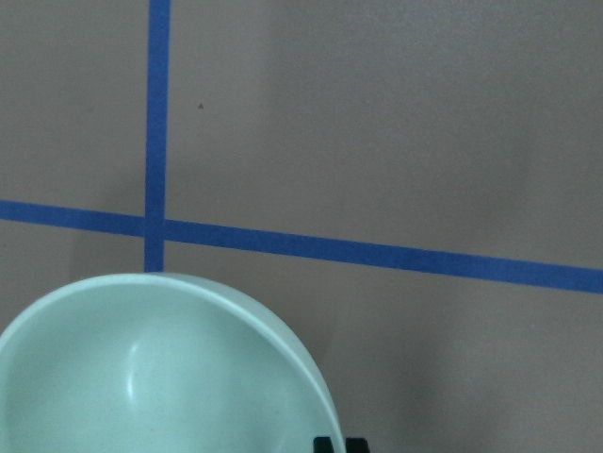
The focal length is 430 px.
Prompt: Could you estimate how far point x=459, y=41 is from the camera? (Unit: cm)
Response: Approximately 16.8 centimeters.

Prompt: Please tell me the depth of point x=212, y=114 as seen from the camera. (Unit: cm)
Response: Approximately 19.1 centimeters.

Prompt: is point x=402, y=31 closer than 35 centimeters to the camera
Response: Yes.

